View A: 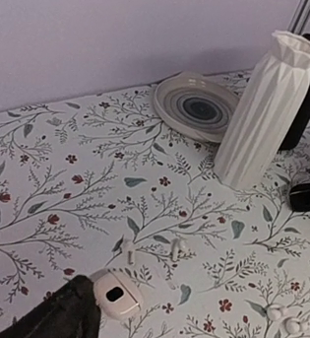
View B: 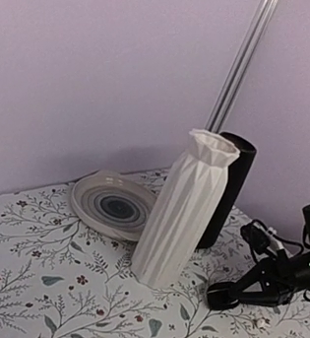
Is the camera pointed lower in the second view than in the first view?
no
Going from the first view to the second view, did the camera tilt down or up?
up
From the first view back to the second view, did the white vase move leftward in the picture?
yes
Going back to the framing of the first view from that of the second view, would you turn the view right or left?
left
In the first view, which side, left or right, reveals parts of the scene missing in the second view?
left
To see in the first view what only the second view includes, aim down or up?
up
